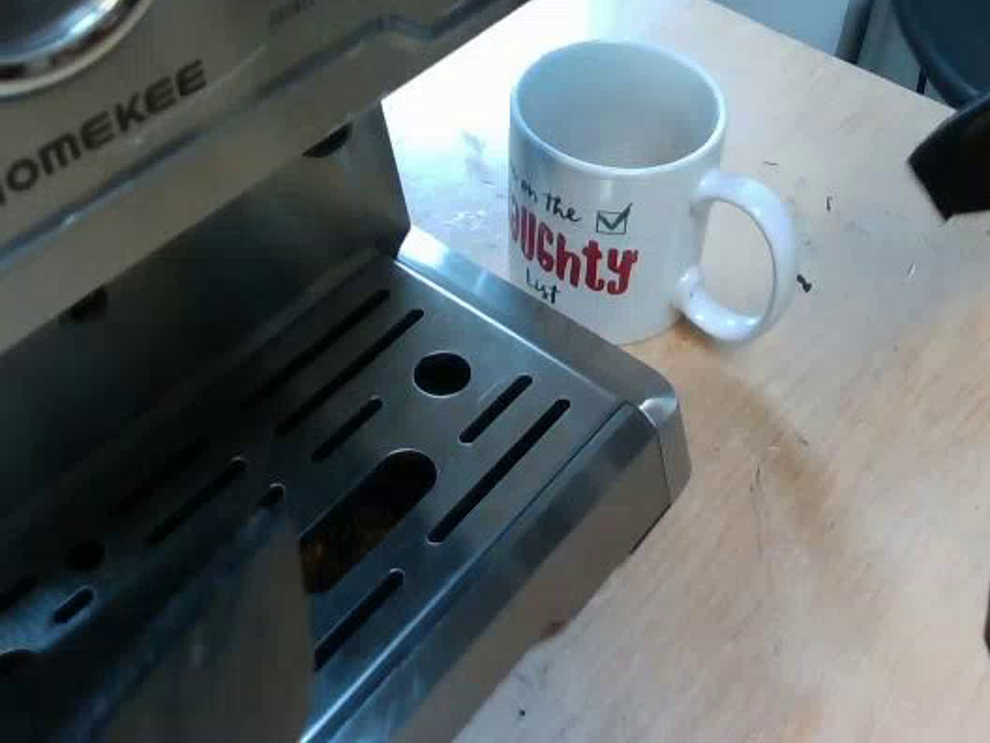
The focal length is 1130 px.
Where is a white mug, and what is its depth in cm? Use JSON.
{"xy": [600, 218], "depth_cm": 40.5}
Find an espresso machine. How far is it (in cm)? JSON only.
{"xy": [150, 87], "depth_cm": 15.2}
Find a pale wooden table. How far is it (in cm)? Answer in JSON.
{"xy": [882, 462], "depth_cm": 43.4}
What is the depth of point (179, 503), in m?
0.331
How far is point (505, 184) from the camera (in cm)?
52.2
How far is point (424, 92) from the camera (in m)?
0.564
